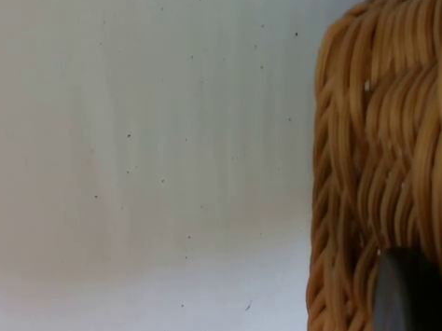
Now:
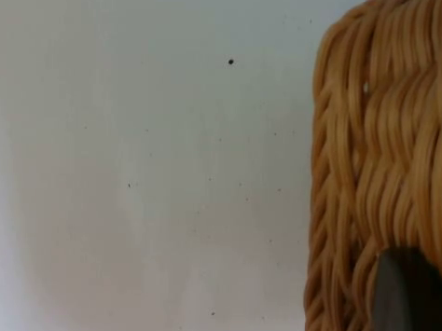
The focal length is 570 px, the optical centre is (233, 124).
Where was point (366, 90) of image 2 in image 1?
moved
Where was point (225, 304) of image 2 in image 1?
[140, 123]
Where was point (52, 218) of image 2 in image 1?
out of view
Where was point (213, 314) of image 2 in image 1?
[127, 134]
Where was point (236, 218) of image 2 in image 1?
[148, 29]
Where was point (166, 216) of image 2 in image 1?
[62, 25]
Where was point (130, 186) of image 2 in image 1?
out of view
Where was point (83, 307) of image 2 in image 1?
out of view
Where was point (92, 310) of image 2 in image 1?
out of view
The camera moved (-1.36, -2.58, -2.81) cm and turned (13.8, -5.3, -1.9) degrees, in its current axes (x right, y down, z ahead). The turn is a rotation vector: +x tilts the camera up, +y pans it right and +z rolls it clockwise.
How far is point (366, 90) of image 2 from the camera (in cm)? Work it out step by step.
Match in image 1: it moved, so can't triangulate
Estimated depth ≈ 13.8 cm
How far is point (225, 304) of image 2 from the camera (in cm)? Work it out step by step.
Match in image 1: (140, 123)
Lens distortion: small
With the camera's turn undone = (140, 123) rotated by (-13.8, 5.3, 1.9) degrees = (190, 260)
Shift in y = 260 - 304 = -44 px
Pixels from centre = 260 - 124 = 136 px
Depth = (focal length * move down - pixels from centre * move ahead) / shift = (570 * (-2.58) - 136 * (-2.81)) / (-44) = (-1470.6 - (-382.16)) / (-44) = -1088.44 / (-44) = 24.7 cm
